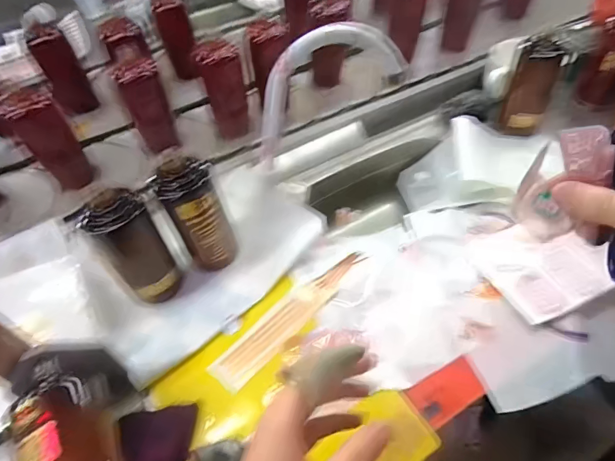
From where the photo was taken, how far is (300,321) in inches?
19.98

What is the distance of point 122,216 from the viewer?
1.480 feet

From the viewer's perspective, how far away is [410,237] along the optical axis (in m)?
0.603

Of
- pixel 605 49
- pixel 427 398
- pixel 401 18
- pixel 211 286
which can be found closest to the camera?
pixel 427 398

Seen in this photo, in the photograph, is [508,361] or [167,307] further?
[167,307]

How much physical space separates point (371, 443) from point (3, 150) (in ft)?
2.825

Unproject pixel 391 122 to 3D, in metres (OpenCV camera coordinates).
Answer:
(0.169, -0.216, 0.775)

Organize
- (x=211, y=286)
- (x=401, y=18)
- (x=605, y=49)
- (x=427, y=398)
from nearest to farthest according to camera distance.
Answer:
(x=427, y=398) → (x=211, y=286) → (x=605, y=49) → (x=401, y=18)

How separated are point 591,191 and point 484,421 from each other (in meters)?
0.955

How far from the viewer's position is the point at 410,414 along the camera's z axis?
16.33 inches

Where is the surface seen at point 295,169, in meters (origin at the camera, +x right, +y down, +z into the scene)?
(-0.023, -0.111, 0.705)

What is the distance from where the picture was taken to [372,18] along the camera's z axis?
1101mm

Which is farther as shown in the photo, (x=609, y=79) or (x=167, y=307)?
(x=609, y=79)

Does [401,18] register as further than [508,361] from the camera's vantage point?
Yes

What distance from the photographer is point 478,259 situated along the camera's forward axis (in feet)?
1.843

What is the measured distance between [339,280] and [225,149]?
0.368 m

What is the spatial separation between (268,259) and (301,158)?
224 mm

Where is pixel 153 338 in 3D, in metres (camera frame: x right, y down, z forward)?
(-0.208, 0.145, 0.520)

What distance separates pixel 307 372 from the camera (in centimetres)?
27.2

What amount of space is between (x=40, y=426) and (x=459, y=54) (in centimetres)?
104.9

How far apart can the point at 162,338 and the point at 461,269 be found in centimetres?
42.9

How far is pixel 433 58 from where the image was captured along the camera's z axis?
93.8 centimetres

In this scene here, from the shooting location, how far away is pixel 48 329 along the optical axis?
0.540 meters
